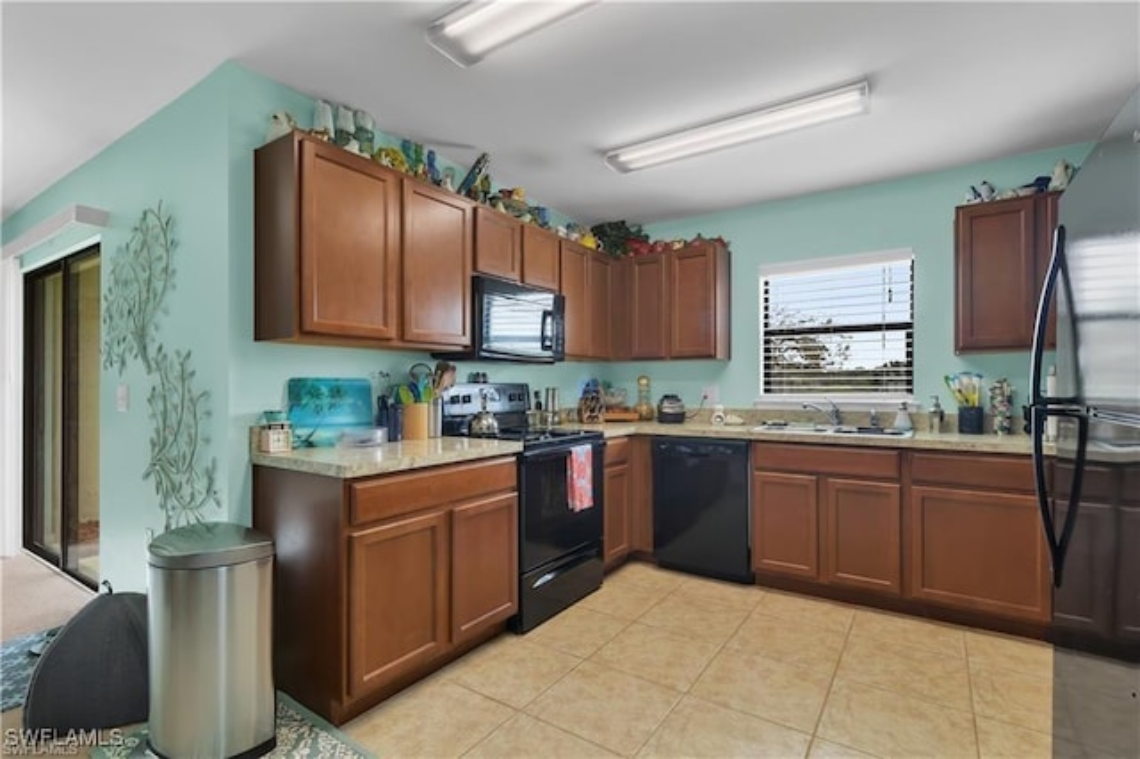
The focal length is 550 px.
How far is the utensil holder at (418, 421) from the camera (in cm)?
278.6
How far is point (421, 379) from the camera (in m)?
2.938
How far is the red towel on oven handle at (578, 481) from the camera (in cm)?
310.1
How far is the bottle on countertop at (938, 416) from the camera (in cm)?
329.3
